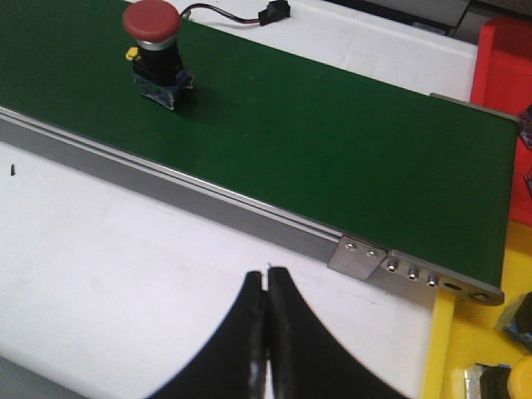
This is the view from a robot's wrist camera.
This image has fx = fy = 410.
- Before grasping the yellow button near (521, 369), what lateral and vertical alignment move is needed, in inches? Format: JSON Use signs: + is right and down.
- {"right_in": 6, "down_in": 5}
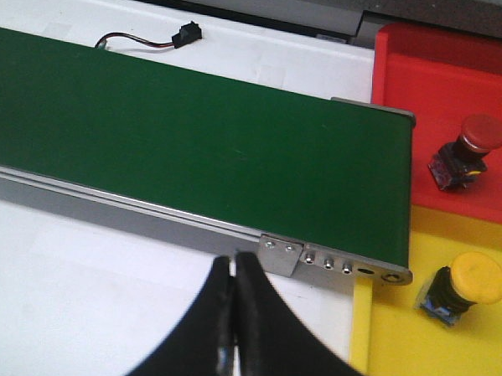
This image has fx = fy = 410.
- Before grasping the yellow tray near (400, 347), what lateral and vertical alignment move is needed, in inches? Format: JSON Count right and down as positive.
- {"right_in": 5, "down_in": 7}
